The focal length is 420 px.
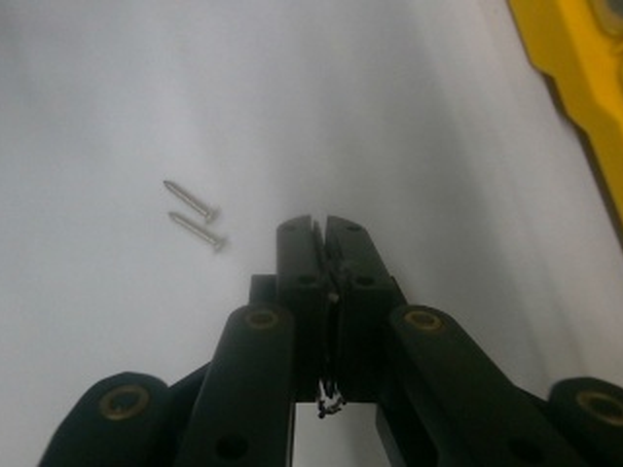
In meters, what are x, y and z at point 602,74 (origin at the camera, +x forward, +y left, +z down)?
(0.154, -0.100, -0.055)

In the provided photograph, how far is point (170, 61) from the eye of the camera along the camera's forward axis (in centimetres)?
16.3

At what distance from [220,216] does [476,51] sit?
12.2cm

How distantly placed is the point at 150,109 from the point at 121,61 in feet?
0.076

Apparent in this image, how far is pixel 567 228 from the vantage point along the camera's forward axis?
173mm

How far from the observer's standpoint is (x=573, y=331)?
170 millimetres

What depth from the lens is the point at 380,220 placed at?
6.55 inches

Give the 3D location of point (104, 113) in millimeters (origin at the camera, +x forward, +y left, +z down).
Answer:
(158, 81, -47)

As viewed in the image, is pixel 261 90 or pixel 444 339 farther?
pixel 261 90

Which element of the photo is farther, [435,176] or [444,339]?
[435,176]

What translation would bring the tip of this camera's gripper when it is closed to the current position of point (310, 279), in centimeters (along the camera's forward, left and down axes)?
(-3.2, -0.1, 0.0)

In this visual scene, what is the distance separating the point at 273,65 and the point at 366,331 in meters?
0.126

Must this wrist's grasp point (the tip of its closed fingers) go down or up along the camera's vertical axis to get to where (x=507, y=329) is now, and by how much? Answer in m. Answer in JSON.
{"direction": "down", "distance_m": 0.029}

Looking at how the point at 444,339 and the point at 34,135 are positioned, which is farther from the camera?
the point at 34,135

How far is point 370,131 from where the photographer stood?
0.553ft

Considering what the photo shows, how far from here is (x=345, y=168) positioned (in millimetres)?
167

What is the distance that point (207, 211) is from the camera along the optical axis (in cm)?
15.9

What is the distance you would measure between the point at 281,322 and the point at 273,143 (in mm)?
107

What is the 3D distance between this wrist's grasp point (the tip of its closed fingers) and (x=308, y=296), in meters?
0.035

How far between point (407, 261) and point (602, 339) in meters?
0.080

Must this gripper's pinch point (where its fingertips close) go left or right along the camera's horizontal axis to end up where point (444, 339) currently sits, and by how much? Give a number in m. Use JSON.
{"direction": "right", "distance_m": 0.022}

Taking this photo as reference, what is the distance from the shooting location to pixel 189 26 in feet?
0.540

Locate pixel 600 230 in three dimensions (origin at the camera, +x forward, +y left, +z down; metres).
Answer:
(0.175, -0.112, -0.001)

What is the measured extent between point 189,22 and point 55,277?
11.3 centimetres

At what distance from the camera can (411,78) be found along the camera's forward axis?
17.2 cm
